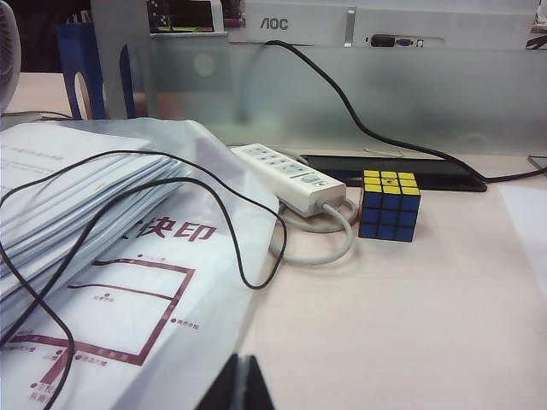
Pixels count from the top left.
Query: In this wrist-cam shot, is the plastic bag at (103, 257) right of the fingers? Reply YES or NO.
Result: NO
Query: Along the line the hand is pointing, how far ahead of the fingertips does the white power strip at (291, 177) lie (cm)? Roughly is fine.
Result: 36 centimeters
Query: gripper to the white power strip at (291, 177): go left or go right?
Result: Right
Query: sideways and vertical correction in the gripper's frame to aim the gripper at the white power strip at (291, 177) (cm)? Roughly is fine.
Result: Right 2 centimeters, down 12 centimeters
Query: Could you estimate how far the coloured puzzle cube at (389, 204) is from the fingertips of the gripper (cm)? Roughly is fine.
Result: 34 centimeters
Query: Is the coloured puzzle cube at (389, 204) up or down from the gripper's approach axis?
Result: Down
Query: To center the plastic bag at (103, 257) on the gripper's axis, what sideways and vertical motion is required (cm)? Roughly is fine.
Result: Left 15 centimeters, down 13 centimeters
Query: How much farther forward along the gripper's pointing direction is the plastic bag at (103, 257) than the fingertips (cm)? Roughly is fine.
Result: 21 centimeters
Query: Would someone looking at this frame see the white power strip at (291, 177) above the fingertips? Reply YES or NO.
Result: YES
